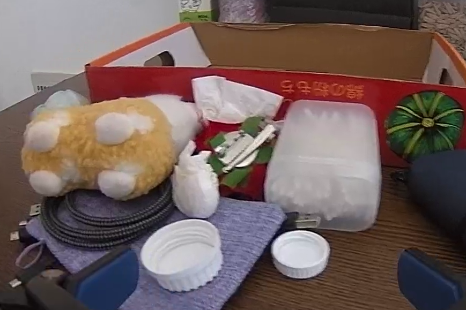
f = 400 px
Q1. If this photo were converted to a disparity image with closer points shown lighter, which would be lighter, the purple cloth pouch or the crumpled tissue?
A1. The purple cloth pouch

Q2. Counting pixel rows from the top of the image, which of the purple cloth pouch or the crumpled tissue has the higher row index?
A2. The purple cloth pouch

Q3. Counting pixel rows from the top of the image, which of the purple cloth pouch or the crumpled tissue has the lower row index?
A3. The crumpled tissue

